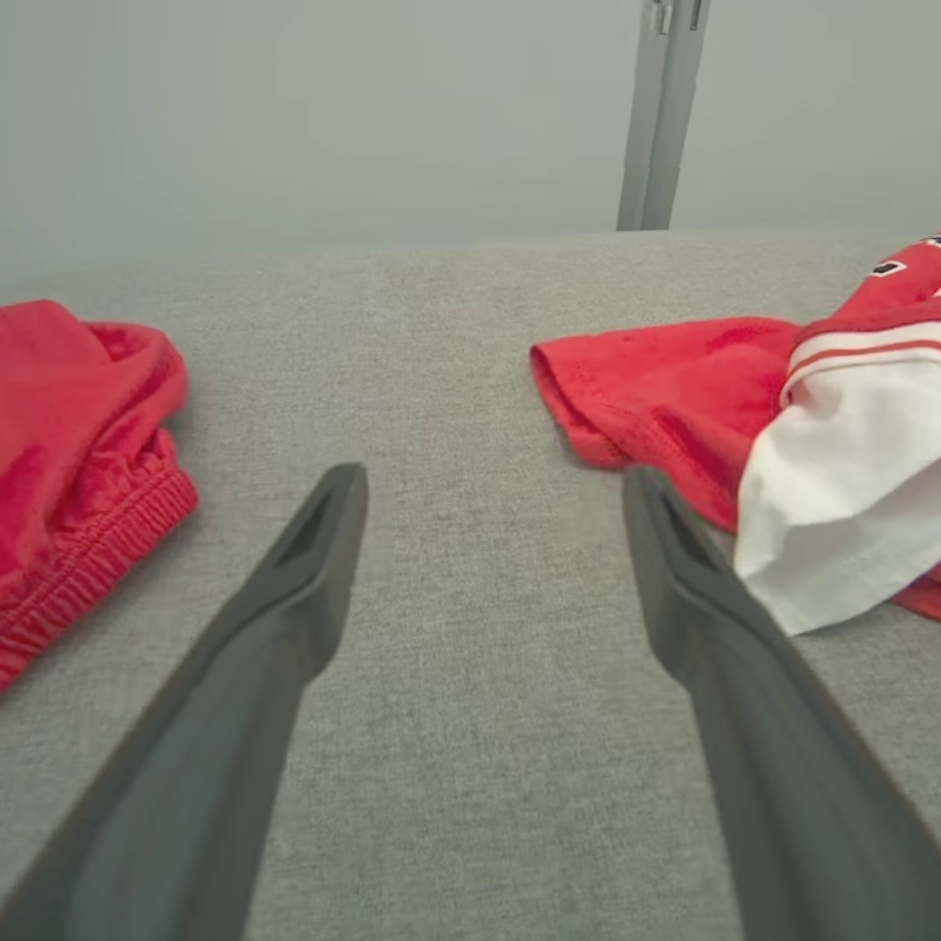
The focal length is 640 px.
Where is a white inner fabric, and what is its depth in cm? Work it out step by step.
Position in the image: (861, 492)
Edges: (785, 407), (938, 561)
Apparent span = √((938 − 785)² + (561 − 407)²) = 217 px
Actual span ≈ 6.4 cm
Depth = focal length × actual span / apparent span = 640 × 6.4 / 217 = 18.9 cm
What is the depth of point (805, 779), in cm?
6.2
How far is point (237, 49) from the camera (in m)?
0.542
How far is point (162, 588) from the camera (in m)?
0.204
